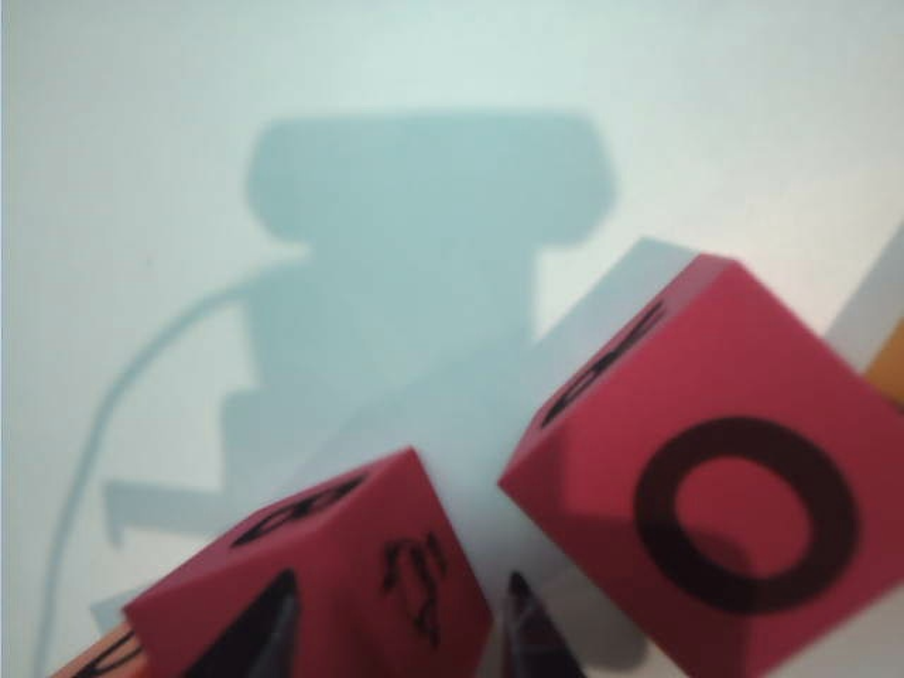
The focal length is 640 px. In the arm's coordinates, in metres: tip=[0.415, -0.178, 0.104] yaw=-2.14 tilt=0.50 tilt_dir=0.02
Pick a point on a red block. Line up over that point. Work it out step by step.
Red block: at (714, 466)
Going straight down, the gripper lands at: (504, 471)
Offset right in the image ≈ 0.043 m
Offset up in the image ≈ 0.020 m
Image right, in the arm's axes = (cos(yaw), sin(yaw)) = (cos(-2.14), sin(-2.14)) = (-0.539, -0.842)
Image up, in the arm's axes = (-sin(yaw), cos(yaw)) = (0.842, -0.539)
Move = offset right × image right + offset up × image up = 0.043 × (-0.539, -0.842) + 0.020 × (0.842, -0.539) = (-0.006, -0.047) m
New position = tip + move = (0.415, -0.178) + (-0.006, -0.047) = (0.409, -0.225) m
Length of the move = √((-0.006)² + (-0.047)²) = 0.047 m
Lined up already (within 0.02 m)? 0.047 ≥ 0.02, so no
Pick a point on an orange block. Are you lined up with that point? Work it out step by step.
Orange block: at (115, 657)
Going straight down, the gripper lands at: (504, 471)
Offset right in the image ≈ -0.087 m
Offset up in the image ≈ -0.046 m
Image right, in the arm's axes = (cos(yaw), sin(yaw)) = (cos(-2.14), sin(-2.14)) = (-0.539, -0.842)
Image up, in the arm's axes = (-sin(yaw), cos(yaw)) = (0.842, -0.539)
Move = offset right × image right + offset up × image up = -0.087 × (-0.539, -0.842) + (-0.046) × (0.842, -0.539) = (0.008, 0.098) m
New position = tip + move = (0.415, -0.178) + (0.008, 0.098) = (0.423, -0.080) m
Length of the move = √(0.008² + 0.098²) = 0.098 m
Lined up (within 0.02 m)? 0.098 ≥ 0.02, so no
